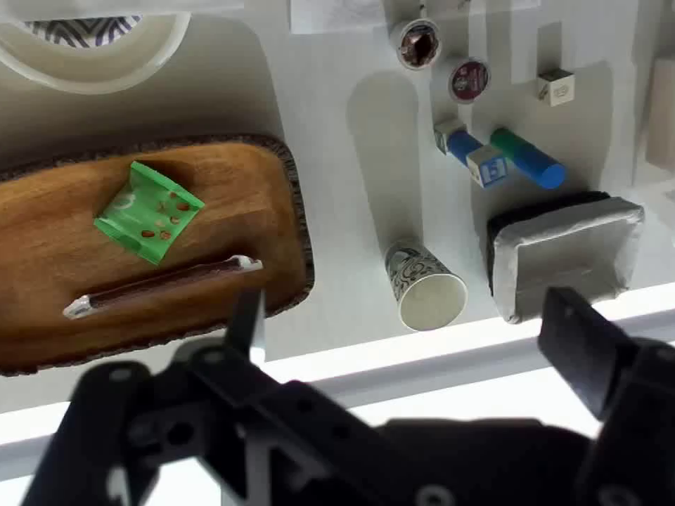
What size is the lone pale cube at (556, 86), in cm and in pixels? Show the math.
True size ≈ 4.2 cm
Edges: (556, 69), (556, 105)
Size in the image = 105 - 69 = 36 px
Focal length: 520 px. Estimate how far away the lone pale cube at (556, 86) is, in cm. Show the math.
Depth = focal length * true size / size in the image = 520 * 4.2 / 36 = 60.7 cm
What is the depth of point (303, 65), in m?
0.566
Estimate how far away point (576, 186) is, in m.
0.704
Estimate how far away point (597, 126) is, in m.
0.661
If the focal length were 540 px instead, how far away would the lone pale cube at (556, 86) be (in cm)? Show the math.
Depth = focal length * true size / size in the image = 540 * 4.2 / 36 = 63.0 cm
